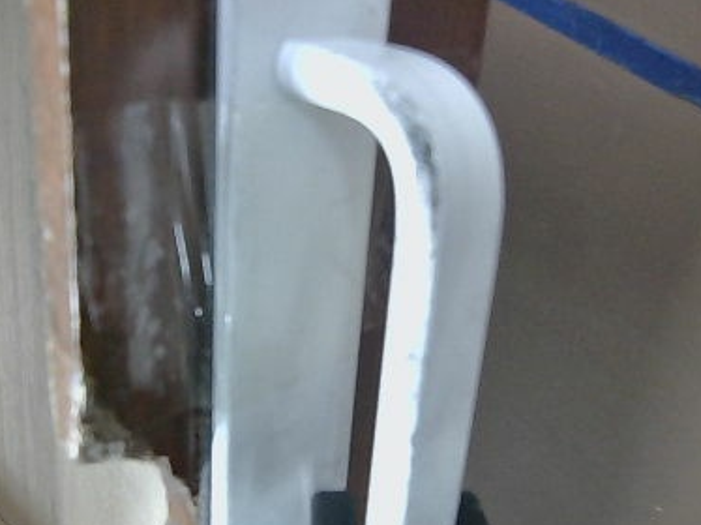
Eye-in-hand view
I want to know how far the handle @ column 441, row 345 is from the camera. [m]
0.112
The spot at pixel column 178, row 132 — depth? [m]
0.113
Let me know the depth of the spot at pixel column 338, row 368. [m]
0.135
